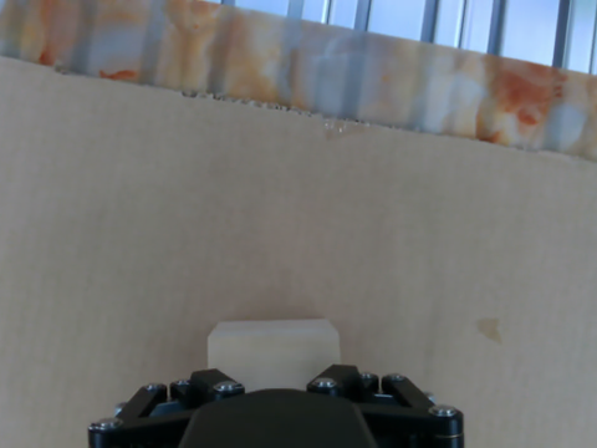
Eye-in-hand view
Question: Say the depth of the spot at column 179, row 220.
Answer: 31.8 cm

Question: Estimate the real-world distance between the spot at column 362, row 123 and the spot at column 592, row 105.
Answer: 13.7 cm

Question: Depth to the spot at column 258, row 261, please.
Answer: 31.8 cm

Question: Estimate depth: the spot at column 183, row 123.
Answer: 32.2 cm

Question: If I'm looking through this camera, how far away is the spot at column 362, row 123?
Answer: 32.7 cm

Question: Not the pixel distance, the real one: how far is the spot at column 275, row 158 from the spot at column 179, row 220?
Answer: 6.5 cm

